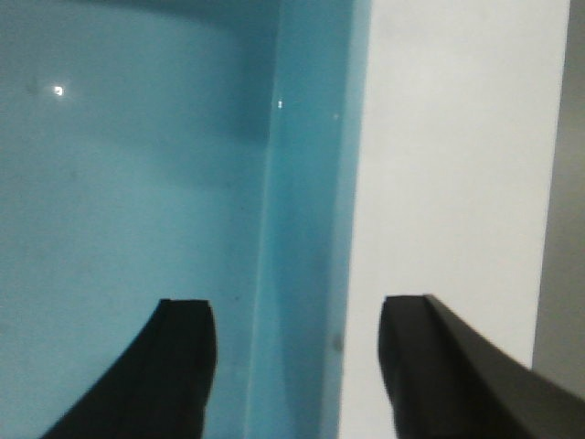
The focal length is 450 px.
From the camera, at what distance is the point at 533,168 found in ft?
0.81

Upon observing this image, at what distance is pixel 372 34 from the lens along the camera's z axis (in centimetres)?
23.6

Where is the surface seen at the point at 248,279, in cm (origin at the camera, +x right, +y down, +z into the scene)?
(-2.2, 3.7, 22.5)

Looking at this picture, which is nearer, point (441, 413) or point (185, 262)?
point (441, 413)

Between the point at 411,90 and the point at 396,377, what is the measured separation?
17.8cm

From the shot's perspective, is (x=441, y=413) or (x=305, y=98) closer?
(x=441, y=413)

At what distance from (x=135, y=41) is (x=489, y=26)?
0.580 feet

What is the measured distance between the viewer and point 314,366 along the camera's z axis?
0.709 feet

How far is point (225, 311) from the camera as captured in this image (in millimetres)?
223

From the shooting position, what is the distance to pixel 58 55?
0.20 meters

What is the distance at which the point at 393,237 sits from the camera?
238 mm

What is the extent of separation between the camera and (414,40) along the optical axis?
0.24 metres

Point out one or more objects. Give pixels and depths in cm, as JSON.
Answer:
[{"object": "light blue tub", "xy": [120, 183], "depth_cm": 20.6}]

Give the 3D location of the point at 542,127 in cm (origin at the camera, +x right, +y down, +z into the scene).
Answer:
(13.8, -4.2, 25.1)

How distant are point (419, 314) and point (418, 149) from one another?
15.0cm

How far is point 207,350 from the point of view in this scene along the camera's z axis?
101 millimetres

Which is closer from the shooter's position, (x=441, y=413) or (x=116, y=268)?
(x=441, y=413)

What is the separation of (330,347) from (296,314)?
0.03 m
